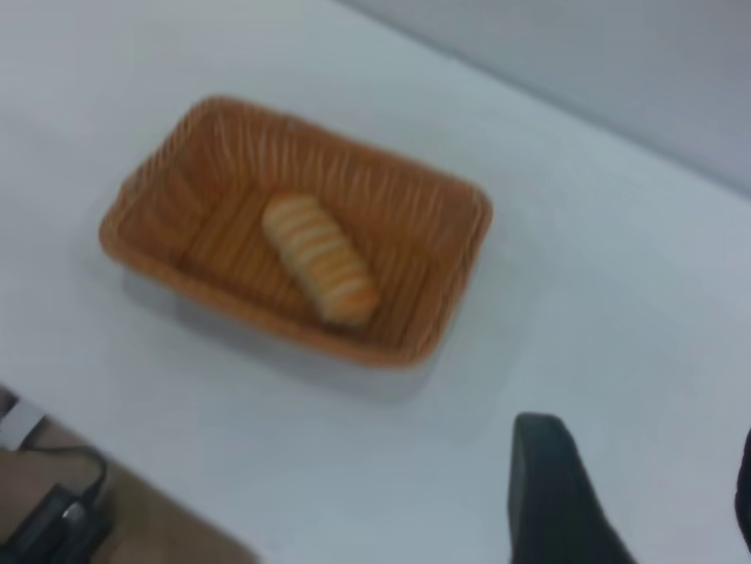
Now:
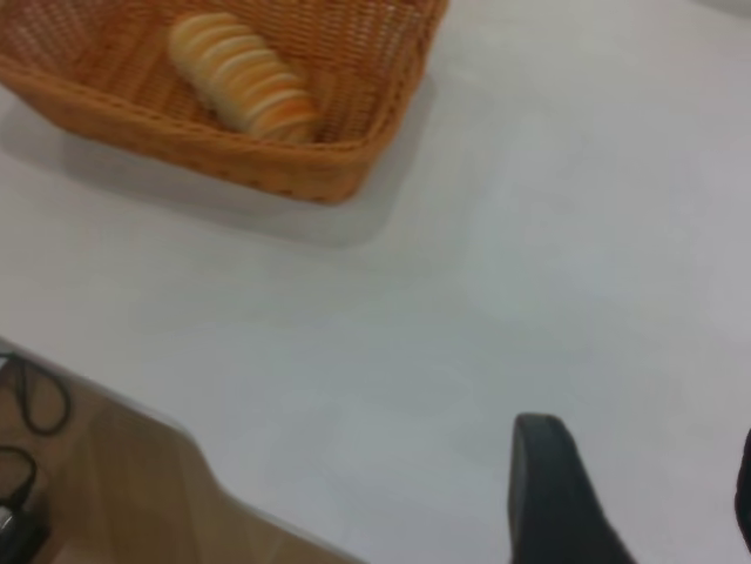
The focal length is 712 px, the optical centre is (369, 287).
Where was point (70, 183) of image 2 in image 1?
[179, 334]
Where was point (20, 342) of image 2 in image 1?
[136, 474]
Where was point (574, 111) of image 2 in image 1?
[595, 291]
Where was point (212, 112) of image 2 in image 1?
[294, 280]
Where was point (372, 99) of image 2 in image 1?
[424, 272]
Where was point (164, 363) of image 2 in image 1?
[243, 502]
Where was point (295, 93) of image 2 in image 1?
[362, 282]
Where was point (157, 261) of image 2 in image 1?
[242, 410]
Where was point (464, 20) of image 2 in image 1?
[510, 194]
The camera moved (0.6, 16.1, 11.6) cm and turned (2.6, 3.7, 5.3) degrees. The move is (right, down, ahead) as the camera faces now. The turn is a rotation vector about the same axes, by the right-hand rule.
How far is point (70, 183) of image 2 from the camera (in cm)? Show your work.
Same point in image 1: (179, 334)
Lens distortion: small
Corrected for the turn = (179, 334) rotated by (-2.6, -3.7, -5.3) degrees = (135, 388)
Shift in y = 388 − 183 = 205 px
Pixels from centre = 388 − 287 = 101 px
Depth = (focal length × move down − pixels from centre × move ahead) ÷ shift = (712 × 16.1 − 101 × 11.6) ÷ 205 = (11463.2 − 1171.6) ÷ 205 = 10291.6 ÷ 205 = 50.2 cm
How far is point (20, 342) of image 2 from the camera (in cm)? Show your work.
Same point in image 1: (136, 474)
Lens distortion: small
Corrected for the turn = (136, 474) rotated by (-2.6, -3.7, -5.3) degrees = (101, 538)
Shift in y = 538 − 342 = 196 px
Pixels from centre = 538 − 287 = 251 px
Depth = (focal length × move down − pixels from centre × move ahead) ÷ shift = (712 × 16.1 − 251 × 11.6) ÷ 196 = (11463.2 − 2911.6) ÷ 196 = 8551.6 ÷ 196 = 43.6 cm
